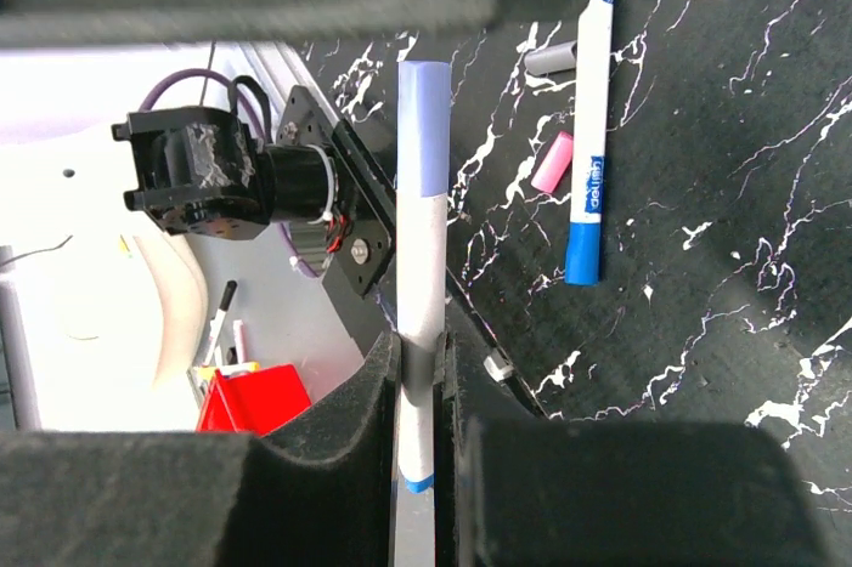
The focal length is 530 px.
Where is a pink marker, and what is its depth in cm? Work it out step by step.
Location: (558, 157)
Opposite edges: (540, 189), (571, 136)
Apparent span = √((571 - 540)² + (189 - 136)²) = 61 px
True span ≈ 3.1 cm
Depth = focal length · true span / apparent span = 530 · 3.1 / 61 = 26.9 cm
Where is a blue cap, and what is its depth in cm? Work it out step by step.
Location: (584, 232)
Opposite edges: (581, 285), (584, 223)
Apparent span = √((584 - 581)² + (285 - 223)²) = 62 px
True span ≈ 3.0 cm
Depth = focal length · true span / apparent span = 530 · 3.0 / 62 = 25.6 cm
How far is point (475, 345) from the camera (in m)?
0.348
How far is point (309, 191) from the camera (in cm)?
40.5
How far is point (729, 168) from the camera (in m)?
0.217
